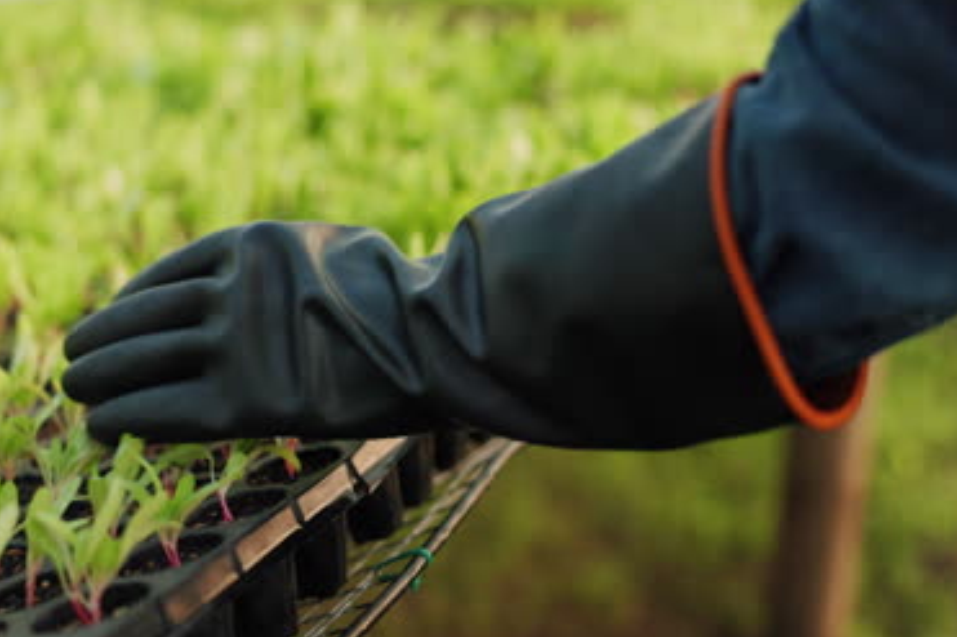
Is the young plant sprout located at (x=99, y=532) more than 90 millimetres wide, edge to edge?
no
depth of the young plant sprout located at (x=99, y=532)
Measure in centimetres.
78
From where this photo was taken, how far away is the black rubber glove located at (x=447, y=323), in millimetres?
822
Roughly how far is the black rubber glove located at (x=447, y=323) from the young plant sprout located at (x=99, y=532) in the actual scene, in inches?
7
